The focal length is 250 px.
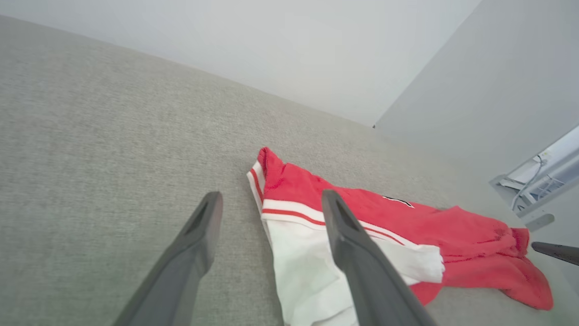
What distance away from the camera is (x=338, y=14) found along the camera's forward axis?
50.0 centimetres

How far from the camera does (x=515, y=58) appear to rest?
665 millimetres

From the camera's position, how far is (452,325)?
0.798ft

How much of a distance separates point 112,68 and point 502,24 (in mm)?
816

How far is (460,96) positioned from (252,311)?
0.76 metres

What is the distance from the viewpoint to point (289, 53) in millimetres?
540

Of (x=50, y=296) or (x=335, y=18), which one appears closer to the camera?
(x=50, y=296)

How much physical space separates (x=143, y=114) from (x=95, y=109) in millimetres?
40

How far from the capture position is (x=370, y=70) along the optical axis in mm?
617

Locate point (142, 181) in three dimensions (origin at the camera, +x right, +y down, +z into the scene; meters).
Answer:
(-0.114, 0.014, 0.187)

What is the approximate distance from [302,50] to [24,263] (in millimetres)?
543

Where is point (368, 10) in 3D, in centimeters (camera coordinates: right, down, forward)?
(16.3, -31.4, 50.8)

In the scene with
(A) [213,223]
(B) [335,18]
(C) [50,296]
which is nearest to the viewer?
(A) [213,223]

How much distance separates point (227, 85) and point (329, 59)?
0.32 m

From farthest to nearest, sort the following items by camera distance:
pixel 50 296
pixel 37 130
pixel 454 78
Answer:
pixel 454 78, pixel 37 130, pixel 50 296

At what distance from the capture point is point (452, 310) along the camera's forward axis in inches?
10.04

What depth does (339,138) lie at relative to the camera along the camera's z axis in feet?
1.24

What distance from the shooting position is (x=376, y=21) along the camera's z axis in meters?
0.53

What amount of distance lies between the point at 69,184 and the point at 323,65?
0.54m

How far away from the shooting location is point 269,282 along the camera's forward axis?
0.18 m

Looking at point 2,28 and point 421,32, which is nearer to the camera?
point 2,28

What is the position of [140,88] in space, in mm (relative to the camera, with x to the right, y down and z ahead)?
(-163, -81, 259)

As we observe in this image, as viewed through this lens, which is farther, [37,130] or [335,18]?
[335,18]
